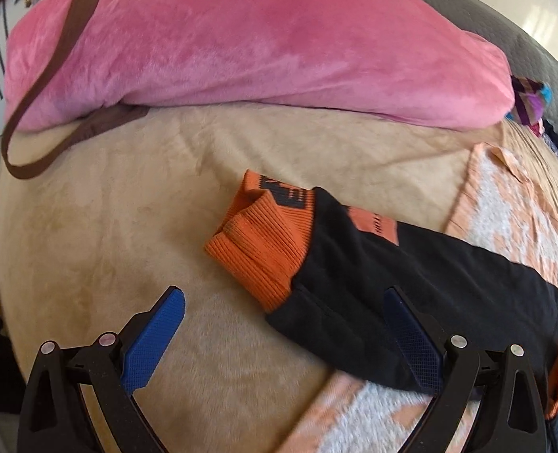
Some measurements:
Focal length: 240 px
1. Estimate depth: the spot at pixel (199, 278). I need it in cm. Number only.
14.3
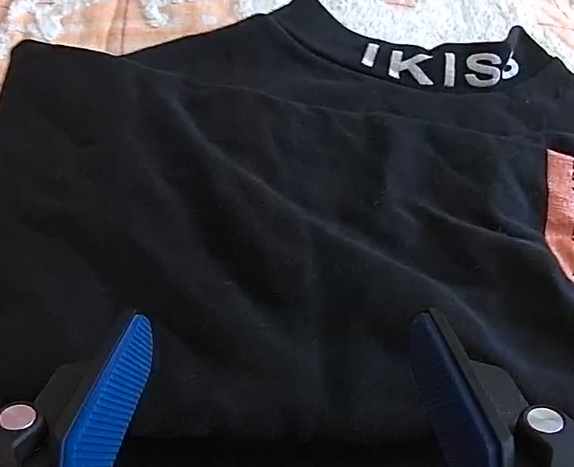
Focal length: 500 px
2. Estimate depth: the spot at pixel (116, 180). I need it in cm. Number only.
16.4
